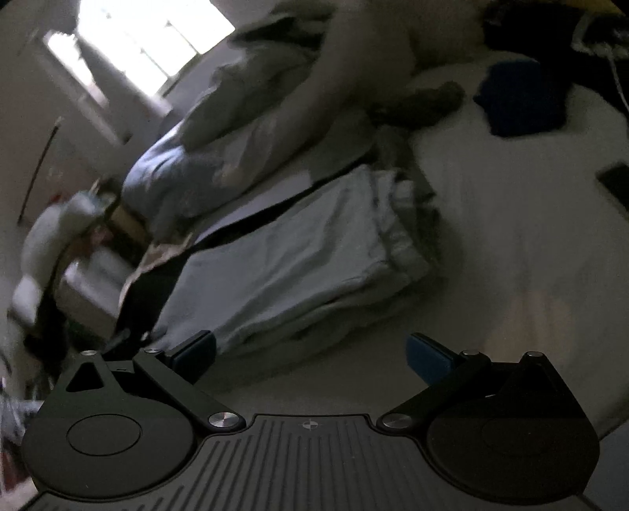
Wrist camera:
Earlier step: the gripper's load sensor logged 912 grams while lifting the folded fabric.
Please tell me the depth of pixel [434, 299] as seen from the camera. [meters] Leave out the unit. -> 0.293
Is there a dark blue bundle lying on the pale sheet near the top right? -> Yes, a dark blue bundle is lying there.
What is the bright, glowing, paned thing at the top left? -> It is a window letting in daylight.
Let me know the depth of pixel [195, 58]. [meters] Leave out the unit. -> 1.092
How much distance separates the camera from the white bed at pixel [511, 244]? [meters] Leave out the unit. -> 0.271
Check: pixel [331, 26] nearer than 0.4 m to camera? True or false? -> False.
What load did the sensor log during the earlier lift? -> 912 grams
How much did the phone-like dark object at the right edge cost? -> I can't tell its price from a photo.
